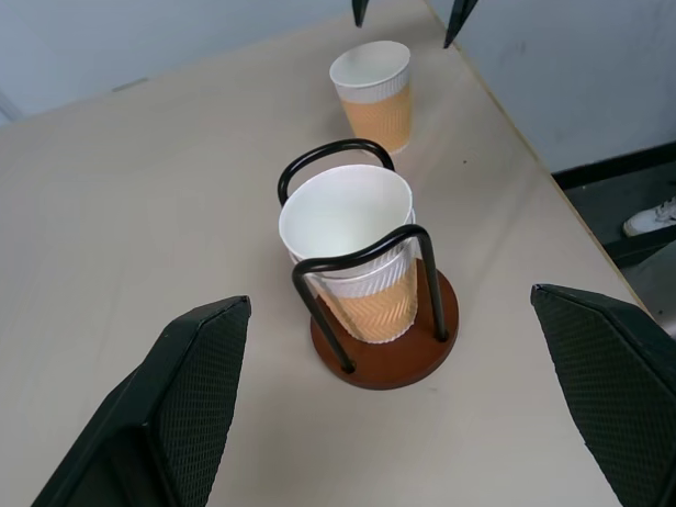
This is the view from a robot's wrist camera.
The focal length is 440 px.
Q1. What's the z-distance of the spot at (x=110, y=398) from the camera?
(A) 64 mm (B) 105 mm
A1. A

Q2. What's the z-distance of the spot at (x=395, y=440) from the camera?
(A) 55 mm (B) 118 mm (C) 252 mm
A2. C

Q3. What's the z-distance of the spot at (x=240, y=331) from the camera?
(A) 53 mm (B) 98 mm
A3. B

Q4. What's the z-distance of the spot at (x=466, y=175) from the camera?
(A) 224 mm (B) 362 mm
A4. B

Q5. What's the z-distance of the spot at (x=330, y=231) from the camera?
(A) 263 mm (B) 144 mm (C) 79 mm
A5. A

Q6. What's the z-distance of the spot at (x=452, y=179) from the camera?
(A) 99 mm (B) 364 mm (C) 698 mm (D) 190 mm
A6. B

